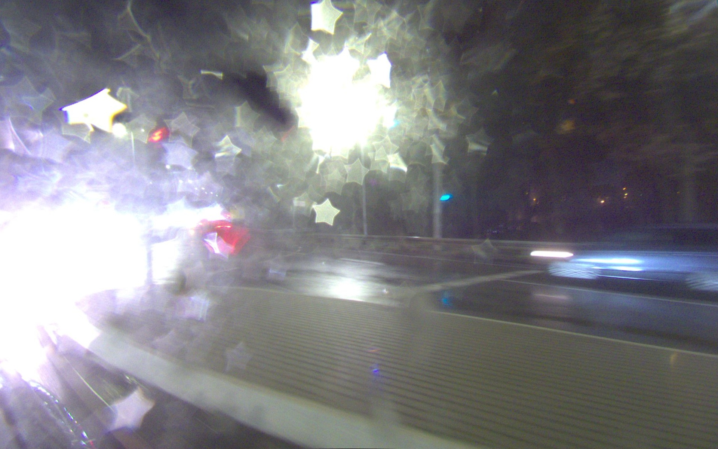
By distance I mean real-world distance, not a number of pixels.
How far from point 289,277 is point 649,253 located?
8.35 m

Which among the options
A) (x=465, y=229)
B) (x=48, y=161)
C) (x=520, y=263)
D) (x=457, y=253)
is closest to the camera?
(x=520, y=263)

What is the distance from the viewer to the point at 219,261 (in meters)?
15.1

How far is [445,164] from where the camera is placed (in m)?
16.6

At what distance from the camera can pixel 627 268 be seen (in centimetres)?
819

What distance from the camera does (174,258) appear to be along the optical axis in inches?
651

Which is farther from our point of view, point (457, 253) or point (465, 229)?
point (465, 229)

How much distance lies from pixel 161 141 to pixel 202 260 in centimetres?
827

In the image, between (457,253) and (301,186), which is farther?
(301,186)

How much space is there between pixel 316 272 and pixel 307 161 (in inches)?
1049

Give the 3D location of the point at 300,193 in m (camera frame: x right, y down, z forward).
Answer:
(-5.64, -3.08, 39.42)

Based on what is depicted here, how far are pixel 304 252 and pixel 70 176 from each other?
1687 centimetres

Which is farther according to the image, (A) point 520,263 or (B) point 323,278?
(A) point 520,263

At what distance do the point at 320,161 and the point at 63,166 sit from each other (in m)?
22.9

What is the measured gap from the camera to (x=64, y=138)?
929 inches

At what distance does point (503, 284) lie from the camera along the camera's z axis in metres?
8.56

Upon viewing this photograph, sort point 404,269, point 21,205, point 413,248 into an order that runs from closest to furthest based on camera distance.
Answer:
point 404,269
point 413,248
point 21,205

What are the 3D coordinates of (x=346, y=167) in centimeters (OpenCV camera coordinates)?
(-61, -451, 3100)

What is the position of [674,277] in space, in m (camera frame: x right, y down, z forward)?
(6.51, 1.06, 7.58)

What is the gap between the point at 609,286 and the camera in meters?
8.33

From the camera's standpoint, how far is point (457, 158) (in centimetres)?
1641

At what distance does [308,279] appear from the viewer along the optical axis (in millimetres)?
9641

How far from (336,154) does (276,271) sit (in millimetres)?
33505
